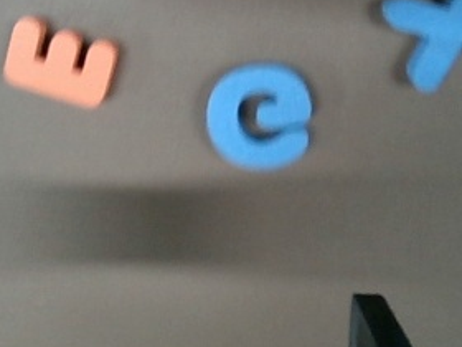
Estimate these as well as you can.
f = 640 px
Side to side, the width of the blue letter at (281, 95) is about 3.2 cm.
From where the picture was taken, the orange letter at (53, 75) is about 19.4 cm away.
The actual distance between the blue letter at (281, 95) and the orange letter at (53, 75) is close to 6.9 cm.
